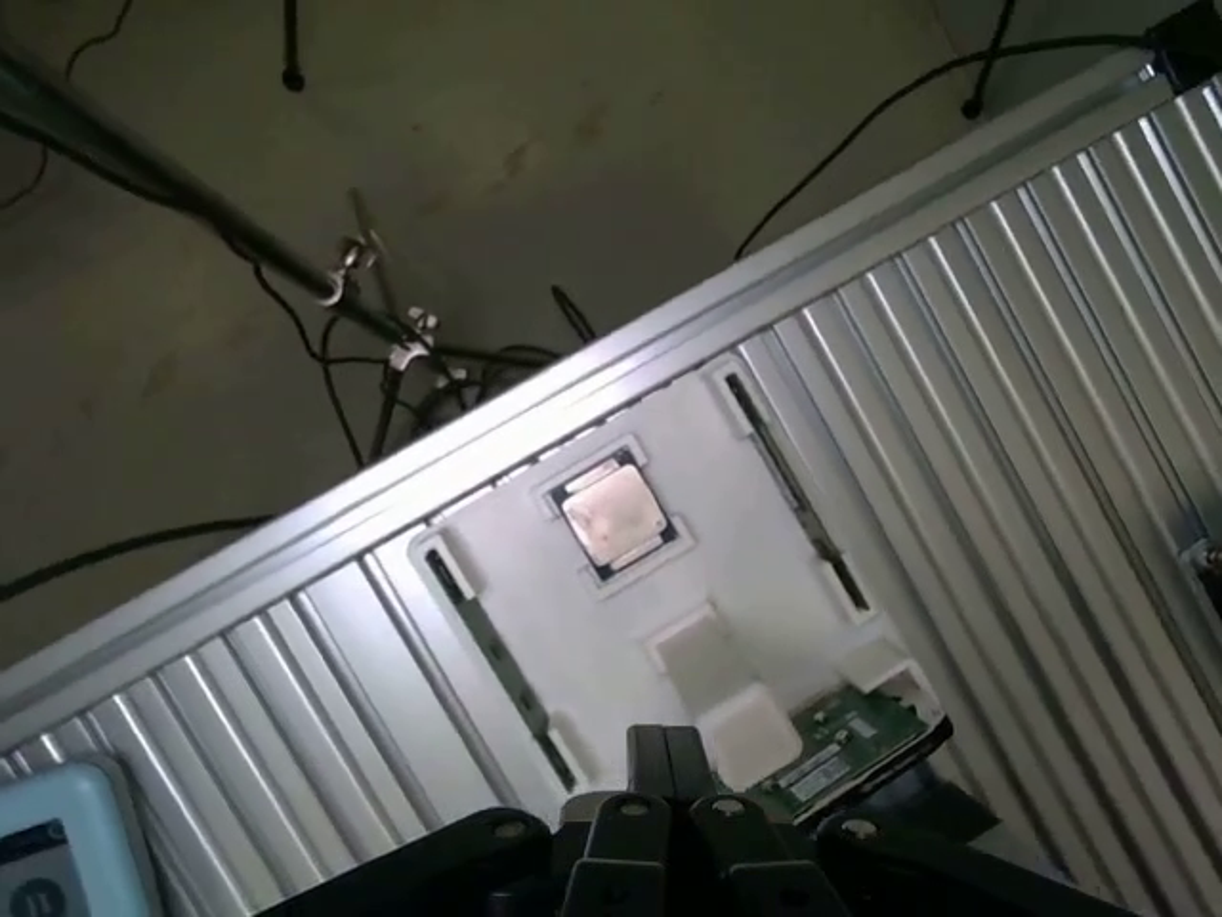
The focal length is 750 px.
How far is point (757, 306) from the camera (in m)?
0.397
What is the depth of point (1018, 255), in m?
0.406
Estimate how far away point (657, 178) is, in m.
1.250
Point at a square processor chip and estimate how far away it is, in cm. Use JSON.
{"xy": [608, 505], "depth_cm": 37.1}
